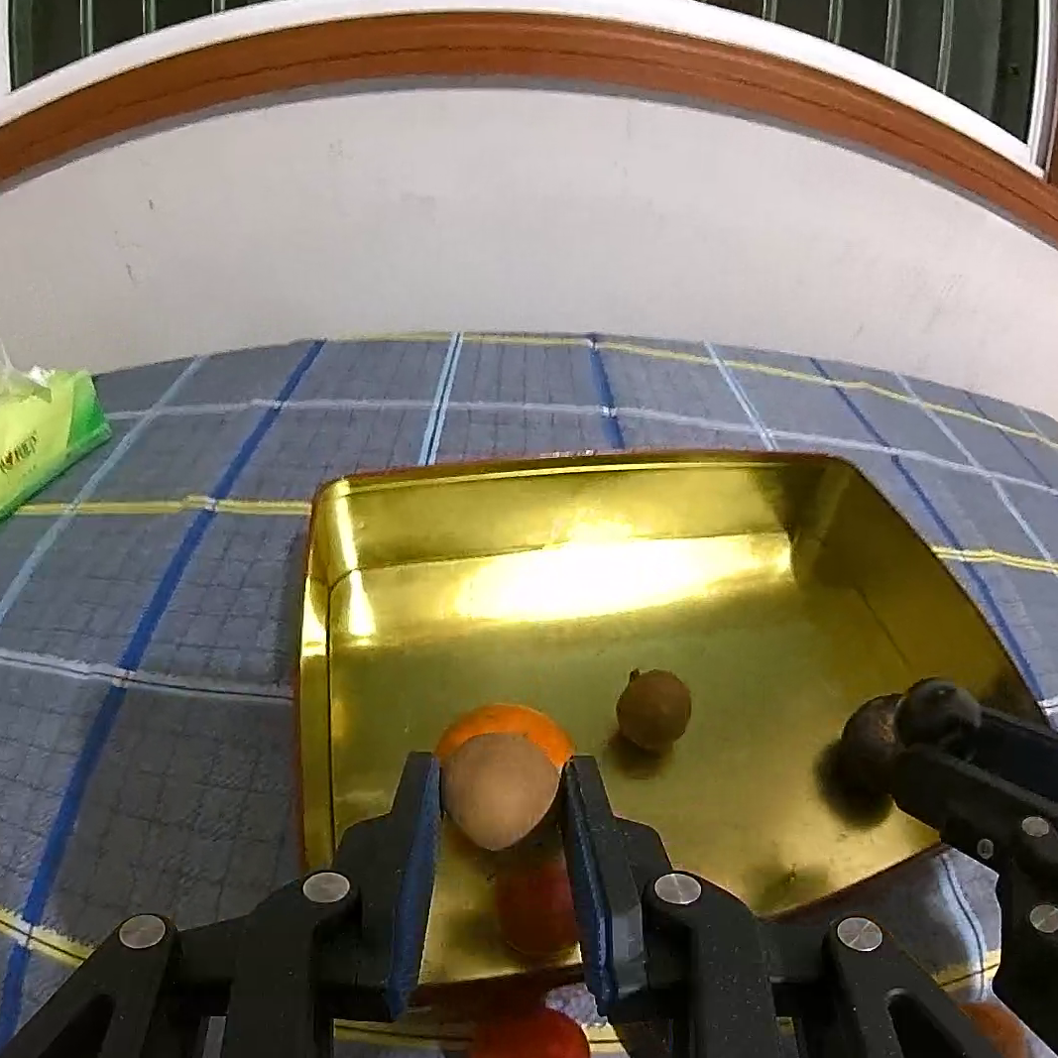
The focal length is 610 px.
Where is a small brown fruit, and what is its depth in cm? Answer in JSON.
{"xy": [656, 704], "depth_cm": 18.6}
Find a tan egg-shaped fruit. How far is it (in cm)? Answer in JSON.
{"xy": [497, 780], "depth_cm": 10.9}
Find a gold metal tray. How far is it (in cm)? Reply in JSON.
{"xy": [767, 579], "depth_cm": 25.9}
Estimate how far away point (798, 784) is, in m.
0.189
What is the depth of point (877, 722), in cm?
18.1
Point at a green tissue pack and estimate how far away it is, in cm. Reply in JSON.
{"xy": [7, 431], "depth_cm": 26.3}
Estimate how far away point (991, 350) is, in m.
0.547
